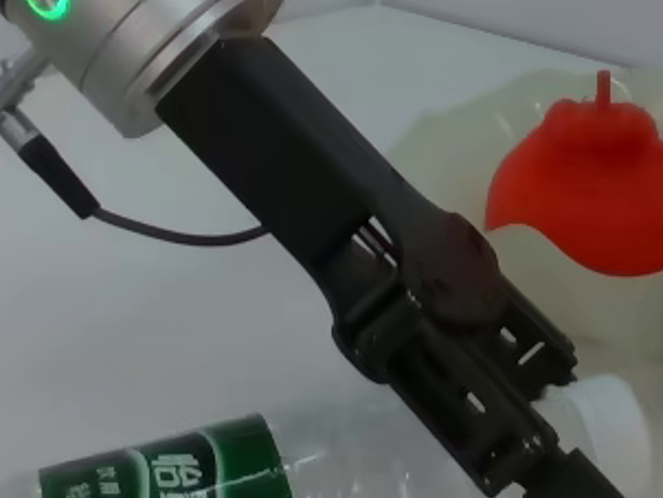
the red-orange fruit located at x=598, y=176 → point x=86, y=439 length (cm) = 19.9
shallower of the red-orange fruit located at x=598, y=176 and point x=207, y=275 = red-orange fruit located at x=598, y=176
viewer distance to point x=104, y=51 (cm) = 29.6
